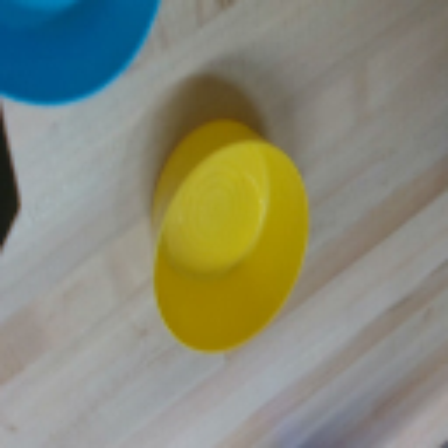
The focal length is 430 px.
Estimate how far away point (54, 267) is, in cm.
27.8
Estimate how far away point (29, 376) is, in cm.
30.1
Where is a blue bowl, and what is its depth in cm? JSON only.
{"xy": [50, 50], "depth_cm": 22.1}
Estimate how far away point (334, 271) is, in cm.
40.4
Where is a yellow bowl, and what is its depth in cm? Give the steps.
Position in the image: (232, 208)
Endpoints: (159, 238), (306, 238)
Span in the image = 306 − 159 = 147 px
True span ≈ 10.6 cm
Distance = focal length × true span / span in the image = 430 × 10.6 / 147 = 31.0 cm
